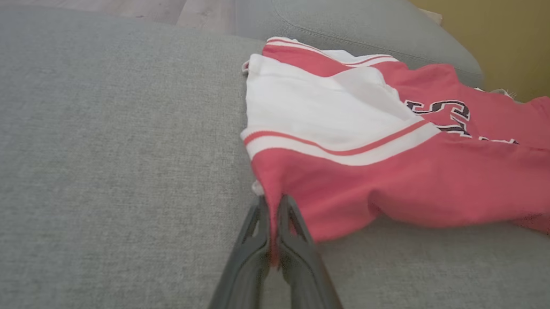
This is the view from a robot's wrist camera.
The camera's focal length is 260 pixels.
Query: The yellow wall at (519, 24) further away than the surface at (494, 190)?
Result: Yes.
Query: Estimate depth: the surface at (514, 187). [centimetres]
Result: Roughly 16.5 cm from the viewpoint.
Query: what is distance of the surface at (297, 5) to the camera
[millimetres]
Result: It's roughly 542 mm from the lens.
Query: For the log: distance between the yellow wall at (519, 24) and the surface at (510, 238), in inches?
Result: They're about 28.7 in apart.
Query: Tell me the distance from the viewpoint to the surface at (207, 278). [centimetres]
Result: Depth: 10.2 cm.
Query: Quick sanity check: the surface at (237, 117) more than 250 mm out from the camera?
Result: No.
